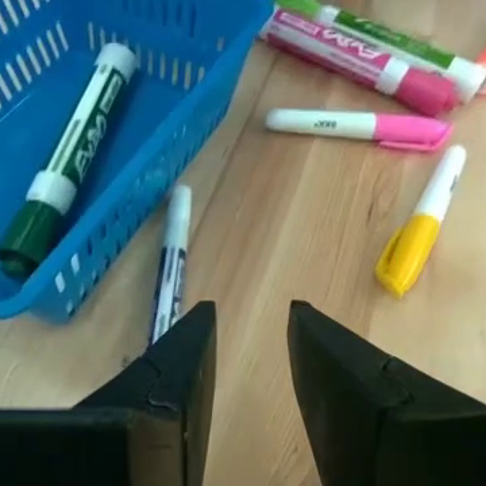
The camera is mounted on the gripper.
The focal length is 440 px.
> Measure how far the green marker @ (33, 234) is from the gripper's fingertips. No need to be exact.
about 4 inches
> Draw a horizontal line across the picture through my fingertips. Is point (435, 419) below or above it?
below
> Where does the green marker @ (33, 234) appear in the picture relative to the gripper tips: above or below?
above
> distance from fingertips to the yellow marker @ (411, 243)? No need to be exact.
about 4 inches
